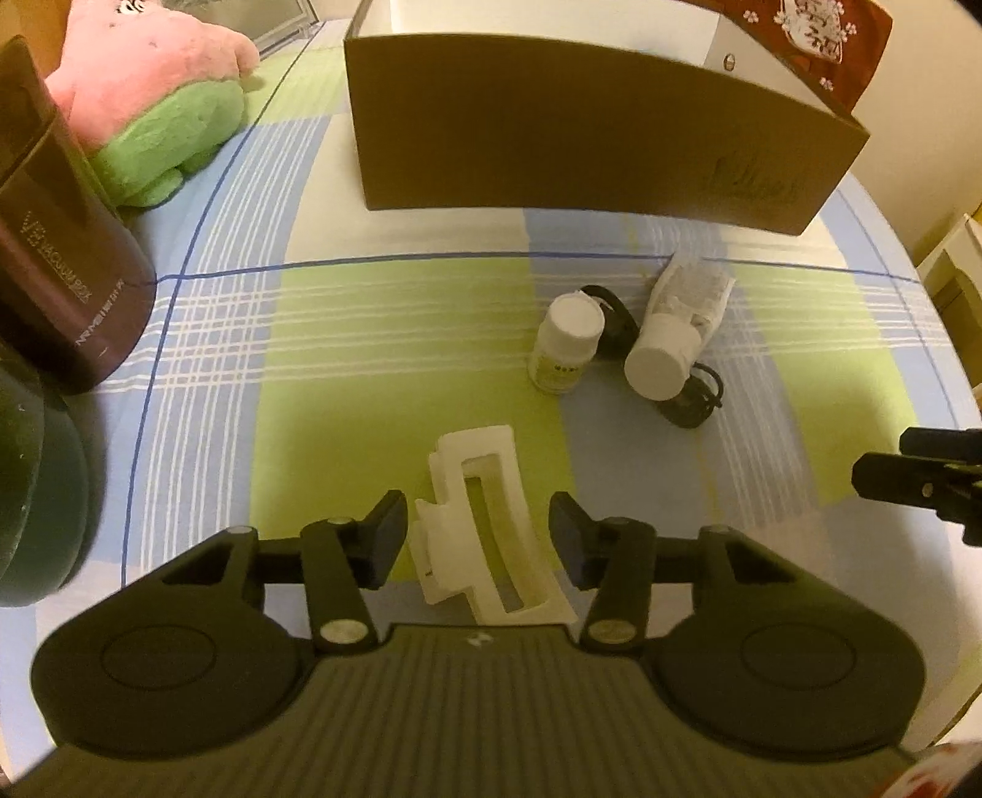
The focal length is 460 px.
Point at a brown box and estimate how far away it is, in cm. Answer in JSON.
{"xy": [590, 154], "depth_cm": 23.5}
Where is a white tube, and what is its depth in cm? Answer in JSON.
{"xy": [676, 326], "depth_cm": 18.5}
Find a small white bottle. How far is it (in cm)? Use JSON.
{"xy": [565, 350], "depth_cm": 19.0}
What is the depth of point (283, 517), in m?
0.18
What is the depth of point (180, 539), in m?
0.17
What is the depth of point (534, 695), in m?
0.05
